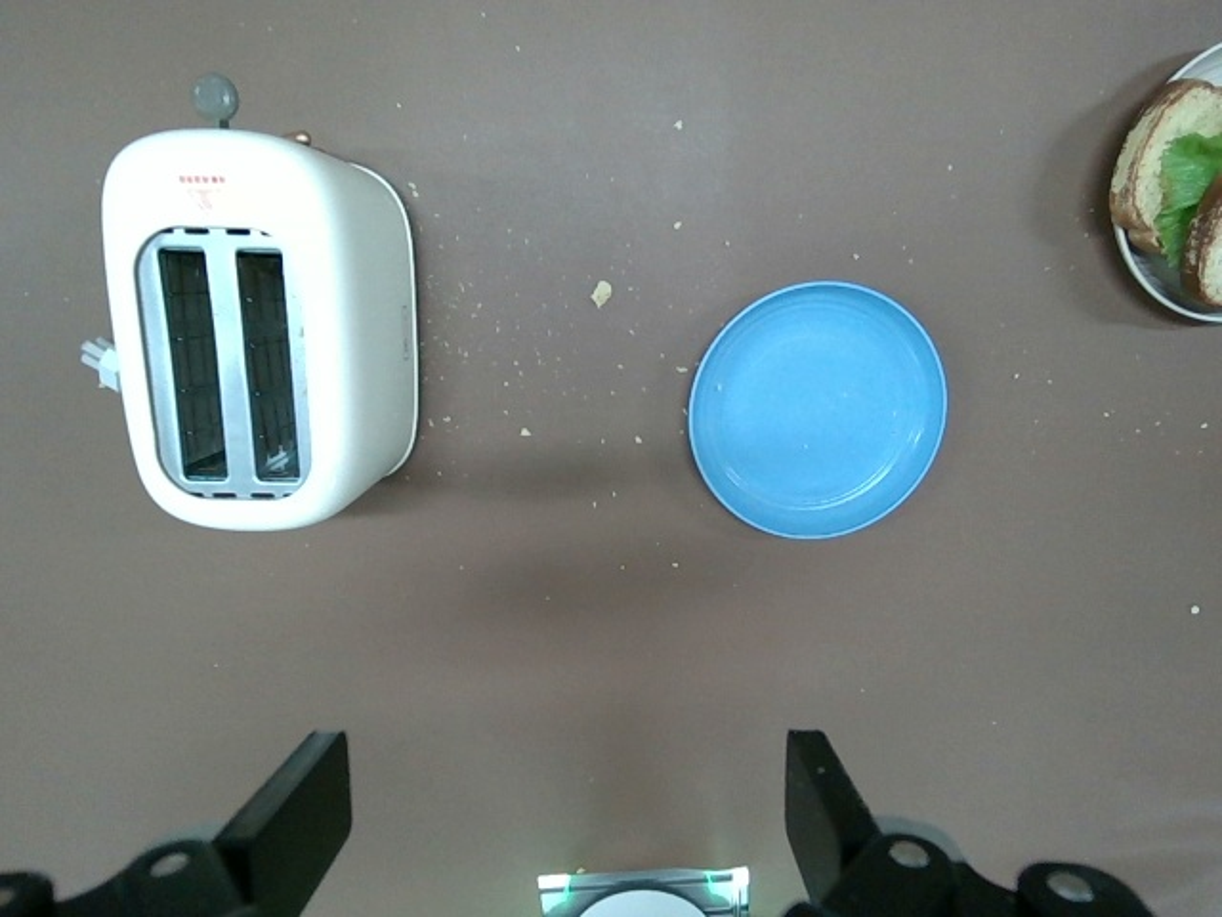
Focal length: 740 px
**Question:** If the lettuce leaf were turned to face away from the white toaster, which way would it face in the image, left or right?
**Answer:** right

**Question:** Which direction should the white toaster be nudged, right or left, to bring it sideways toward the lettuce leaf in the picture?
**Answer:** right

